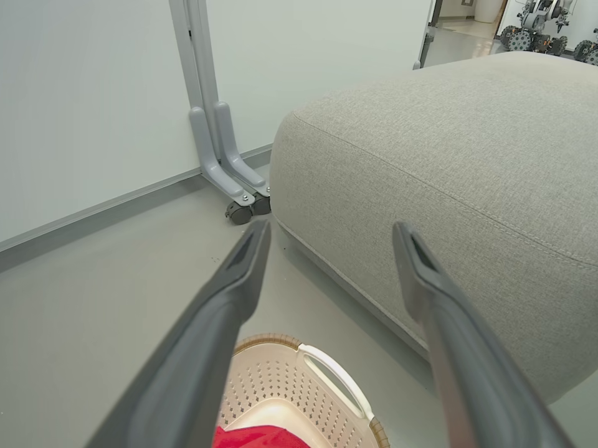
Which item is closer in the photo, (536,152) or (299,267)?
(536,152)

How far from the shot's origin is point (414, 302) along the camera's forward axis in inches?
3.31

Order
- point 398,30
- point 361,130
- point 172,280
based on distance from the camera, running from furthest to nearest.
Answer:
1. point 398,30
2. point 172,280
3. point 361,130

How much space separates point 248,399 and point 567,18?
406.7 centimetres

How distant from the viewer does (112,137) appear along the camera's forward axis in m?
0.658

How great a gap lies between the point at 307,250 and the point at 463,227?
1.042 feet

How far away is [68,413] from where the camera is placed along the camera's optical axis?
0.465 metres

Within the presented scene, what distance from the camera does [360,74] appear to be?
3.442 feet

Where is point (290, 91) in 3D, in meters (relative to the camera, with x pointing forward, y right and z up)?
(0.897, -0.024, 0.396)

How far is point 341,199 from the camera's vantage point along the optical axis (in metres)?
0.438

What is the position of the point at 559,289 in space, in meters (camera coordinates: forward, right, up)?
(0.273, 0.252, -0.064)

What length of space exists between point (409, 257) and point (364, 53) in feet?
3.680

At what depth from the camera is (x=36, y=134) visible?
0.570 meters

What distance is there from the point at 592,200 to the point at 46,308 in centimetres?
86.7

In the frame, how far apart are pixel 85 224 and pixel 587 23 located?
4131mm

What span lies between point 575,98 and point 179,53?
2.637ft

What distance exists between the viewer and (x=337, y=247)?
490 mm

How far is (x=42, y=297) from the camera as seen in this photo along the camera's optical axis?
61.3cm

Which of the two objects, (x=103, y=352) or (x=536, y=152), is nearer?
(x=536, y=152)

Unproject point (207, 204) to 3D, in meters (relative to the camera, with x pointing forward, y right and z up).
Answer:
(0.839, -0.245, 0.054)

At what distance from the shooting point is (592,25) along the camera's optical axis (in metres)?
2.459

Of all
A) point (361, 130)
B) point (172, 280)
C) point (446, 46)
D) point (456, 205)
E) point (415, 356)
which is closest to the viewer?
point (456, 205)
